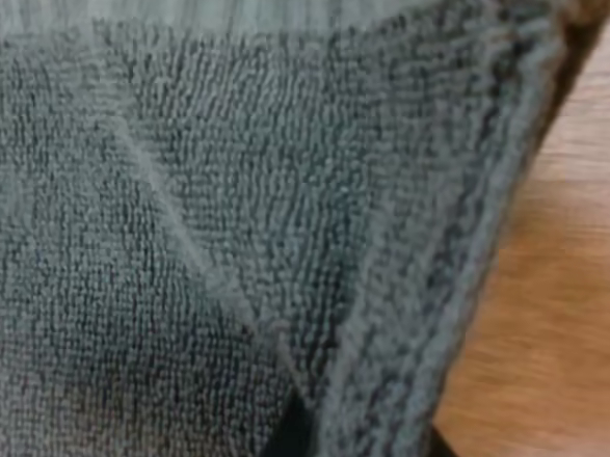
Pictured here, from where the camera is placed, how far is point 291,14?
0.13 m

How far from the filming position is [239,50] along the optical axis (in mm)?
136

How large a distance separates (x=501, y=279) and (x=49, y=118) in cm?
11.6

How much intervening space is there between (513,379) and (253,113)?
9.7 centimetres

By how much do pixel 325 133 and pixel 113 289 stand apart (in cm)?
6.3

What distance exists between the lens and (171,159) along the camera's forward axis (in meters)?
0.14

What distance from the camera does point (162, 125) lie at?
0.468ft

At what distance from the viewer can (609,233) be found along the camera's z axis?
0.16 m

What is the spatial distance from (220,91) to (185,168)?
19 millimetres

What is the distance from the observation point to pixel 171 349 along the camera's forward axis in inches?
5.87

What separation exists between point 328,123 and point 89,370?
8.3 centimetres

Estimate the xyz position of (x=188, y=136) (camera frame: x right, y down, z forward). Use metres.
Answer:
(-0.026, -0.020, 0.141)

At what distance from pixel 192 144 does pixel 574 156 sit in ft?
0.30

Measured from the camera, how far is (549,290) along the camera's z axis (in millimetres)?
161

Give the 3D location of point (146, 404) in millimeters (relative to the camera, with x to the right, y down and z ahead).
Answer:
(-38, 43, 153)

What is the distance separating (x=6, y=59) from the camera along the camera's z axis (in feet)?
0.49

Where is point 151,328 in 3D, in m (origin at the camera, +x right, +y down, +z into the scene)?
(-0.036, 0.024, 0.149)

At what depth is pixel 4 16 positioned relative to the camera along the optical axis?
5.74 inches
